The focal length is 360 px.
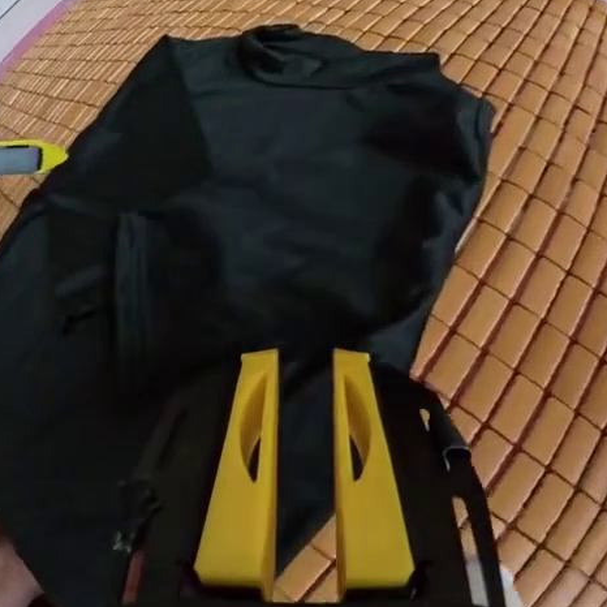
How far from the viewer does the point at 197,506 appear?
6.5cm

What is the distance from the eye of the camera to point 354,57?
32.3cm

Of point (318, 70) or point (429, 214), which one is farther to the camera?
point (318, 70)

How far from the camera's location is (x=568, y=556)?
0.522 ft

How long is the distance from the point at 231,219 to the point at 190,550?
269 mm

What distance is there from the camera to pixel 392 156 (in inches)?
11.14

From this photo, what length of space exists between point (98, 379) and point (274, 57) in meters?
0.35

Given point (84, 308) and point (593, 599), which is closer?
point (593, 599)

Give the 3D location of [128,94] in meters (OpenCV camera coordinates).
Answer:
(-0.210, -0.259, 0.383)

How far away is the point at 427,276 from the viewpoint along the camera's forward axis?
241mm

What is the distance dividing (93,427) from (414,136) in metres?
0.36

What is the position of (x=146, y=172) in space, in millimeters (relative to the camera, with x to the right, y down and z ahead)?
(-154, -132, 336)

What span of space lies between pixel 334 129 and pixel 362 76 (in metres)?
0.07

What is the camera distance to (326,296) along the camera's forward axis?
0.26 m

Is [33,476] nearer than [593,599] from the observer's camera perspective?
No

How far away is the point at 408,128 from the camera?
28.6cm

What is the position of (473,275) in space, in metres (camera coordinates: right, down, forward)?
(0.121, -0.022, 0.246)

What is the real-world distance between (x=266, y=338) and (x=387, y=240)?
0.11 meters

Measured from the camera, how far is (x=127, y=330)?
0.28 m

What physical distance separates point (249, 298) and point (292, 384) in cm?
7.2

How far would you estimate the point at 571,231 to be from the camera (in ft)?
0.76
